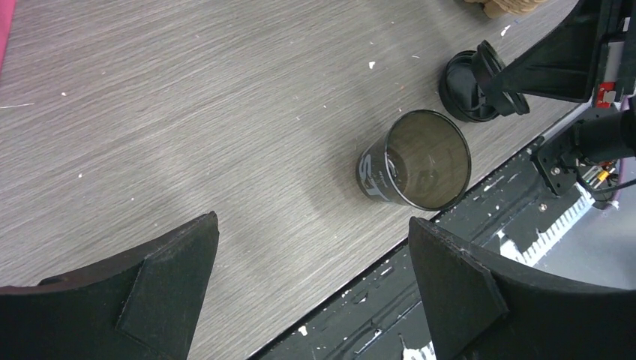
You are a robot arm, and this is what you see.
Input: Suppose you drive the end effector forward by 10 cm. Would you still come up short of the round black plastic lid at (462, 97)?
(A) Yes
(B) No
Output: (A)
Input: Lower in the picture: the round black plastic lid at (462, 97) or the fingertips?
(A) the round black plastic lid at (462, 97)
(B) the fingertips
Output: (B)
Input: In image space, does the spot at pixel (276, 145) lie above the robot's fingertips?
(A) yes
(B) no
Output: (A)
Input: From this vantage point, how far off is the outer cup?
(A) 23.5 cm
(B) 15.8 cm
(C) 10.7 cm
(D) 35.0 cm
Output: (D)
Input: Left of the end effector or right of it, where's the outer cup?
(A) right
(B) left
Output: (A)
